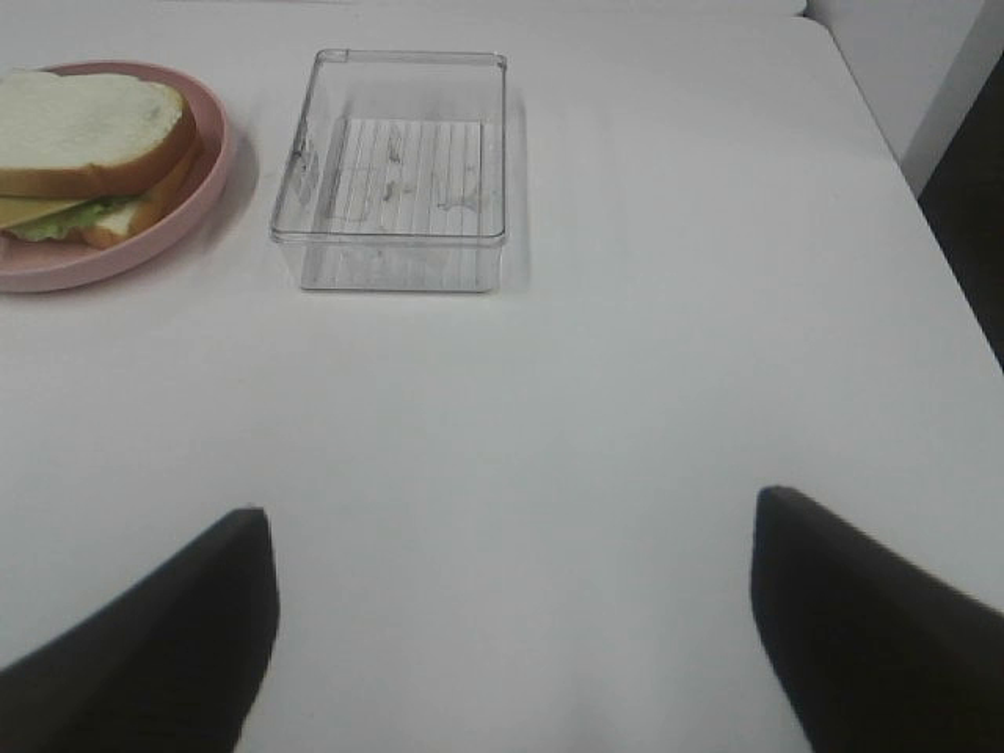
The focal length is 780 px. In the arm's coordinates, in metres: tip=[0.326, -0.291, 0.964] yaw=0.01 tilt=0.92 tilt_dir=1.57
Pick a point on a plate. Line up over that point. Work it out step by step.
Plate: at (54, 265)
Spot straight below the gripper: (477, 731)
Gap right in the picture ≈ -0.235 m
Gap up in the picture ≈ 0.233 m
Picture right, in the arm's axes = (cos(yaw), sin(yaw)) = (cos(0.01), sin(0.01)) = (1.000, 0.010)
Picture up, in the arm's axes = (-sin(yaw), cos(yaw)) = (-0.010, 1.000)
Move = gap right × picture right + gap up × picture up = -0.235 × (1.000, 0.010) + 0.233 × (-0.010, 1.000) = (-0.237, 0.231) m
New position = tip + move = (0.326, -0.291) + (-0.237, 0.231) = (0.089, -0.060) m
Distance to move = √((-0.237)² + 0.231²) = 0.331 m
Lined up already (within 0.02 m)? 0.331 ≥ 0.02, so no
